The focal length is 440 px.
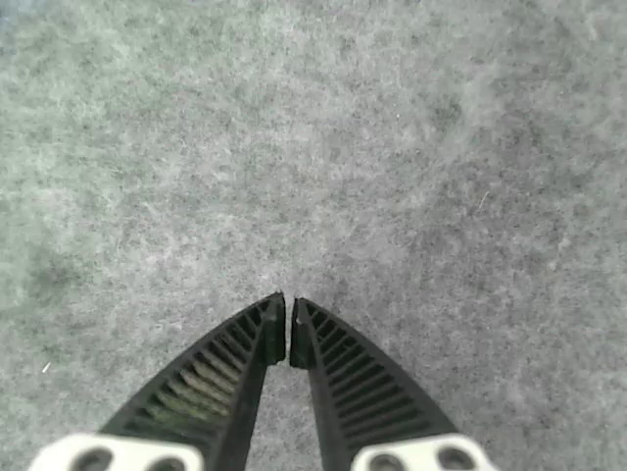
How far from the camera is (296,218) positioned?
143mm

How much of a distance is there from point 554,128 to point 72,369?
173 millimetres

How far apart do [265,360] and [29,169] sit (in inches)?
3.97

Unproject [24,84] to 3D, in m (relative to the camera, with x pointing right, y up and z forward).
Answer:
(-0.099, 0.050, 0.146)

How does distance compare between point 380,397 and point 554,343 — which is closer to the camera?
point 380,397

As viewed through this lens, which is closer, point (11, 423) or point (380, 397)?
point (380, 397)

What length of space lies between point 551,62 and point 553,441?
0.12 meters

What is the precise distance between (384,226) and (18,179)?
0.392 feet

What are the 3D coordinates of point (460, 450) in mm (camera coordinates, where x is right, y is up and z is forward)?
(22, -35, 72)

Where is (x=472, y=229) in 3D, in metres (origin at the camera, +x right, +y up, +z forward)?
(0.049, 0.002, 0.143)

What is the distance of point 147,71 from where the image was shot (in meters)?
0.15

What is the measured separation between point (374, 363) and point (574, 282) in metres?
0.08

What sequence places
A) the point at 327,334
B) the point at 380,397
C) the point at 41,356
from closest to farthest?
the point at 380,397 → the point at 327,334 → the point at 41,356

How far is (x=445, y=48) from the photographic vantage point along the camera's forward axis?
150mm

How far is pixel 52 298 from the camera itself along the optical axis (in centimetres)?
13.9

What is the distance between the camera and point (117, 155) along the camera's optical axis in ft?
0.47

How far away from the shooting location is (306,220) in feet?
0.47

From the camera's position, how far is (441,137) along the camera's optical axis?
146 millimetres

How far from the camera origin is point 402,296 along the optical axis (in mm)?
140

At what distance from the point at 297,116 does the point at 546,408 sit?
0.399 feet

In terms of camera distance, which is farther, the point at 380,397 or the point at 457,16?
the point at 457,16

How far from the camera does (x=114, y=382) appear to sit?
0.14 m

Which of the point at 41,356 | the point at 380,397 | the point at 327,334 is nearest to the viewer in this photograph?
the point at 380,397
